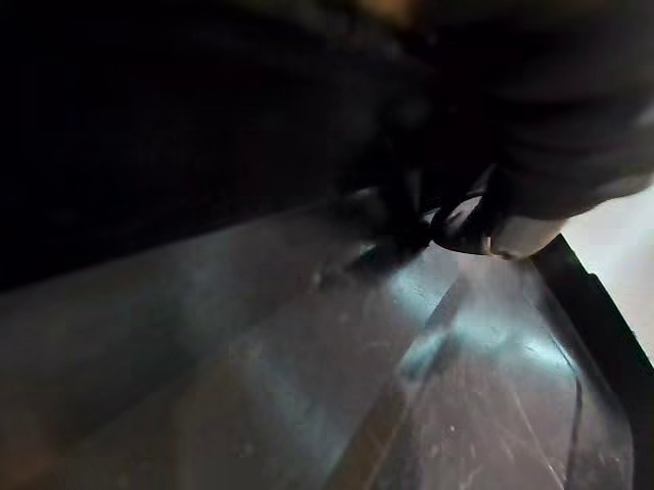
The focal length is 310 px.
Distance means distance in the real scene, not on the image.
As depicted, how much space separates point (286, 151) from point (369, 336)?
4.8 cm

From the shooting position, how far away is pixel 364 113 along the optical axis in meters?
0.07

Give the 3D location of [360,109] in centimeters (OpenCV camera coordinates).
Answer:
(0.5, -3.1, 6.6)

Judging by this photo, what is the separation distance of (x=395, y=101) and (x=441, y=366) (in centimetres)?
7.1

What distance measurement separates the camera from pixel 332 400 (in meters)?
0.06

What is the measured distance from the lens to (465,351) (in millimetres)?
97

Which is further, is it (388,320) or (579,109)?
(388,320)

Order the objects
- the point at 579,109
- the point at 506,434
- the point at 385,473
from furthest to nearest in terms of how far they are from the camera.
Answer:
the point at 506,434 → the point at 385,473 → the point at 579,109

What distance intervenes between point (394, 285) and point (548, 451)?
79 millimetres

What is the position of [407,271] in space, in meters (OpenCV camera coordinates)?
(0.023, 0.005, 0.097)

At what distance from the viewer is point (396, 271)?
0.312 ft

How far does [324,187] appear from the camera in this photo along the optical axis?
7.9cm

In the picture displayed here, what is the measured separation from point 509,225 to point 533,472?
0.08m

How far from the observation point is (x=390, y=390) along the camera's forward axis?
0.243 ft

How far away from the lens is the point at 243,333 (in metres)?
0.06

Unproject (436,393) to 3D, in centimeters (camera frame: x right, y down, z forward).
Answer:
(2.7, 3.7, 8.3)

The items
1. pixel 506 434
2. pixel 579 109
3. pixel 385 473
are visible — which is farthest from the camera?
pixel 506 434

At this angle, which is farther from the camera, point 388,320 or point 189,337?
point 388,320

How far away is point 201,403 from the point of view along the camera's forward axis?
5.0 cm

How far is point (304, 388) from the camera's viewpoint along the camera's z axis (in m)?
0.06

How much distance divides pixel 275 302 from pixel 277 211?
22 millimetres

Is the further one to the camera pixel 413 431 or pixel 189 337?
pixel 413 431
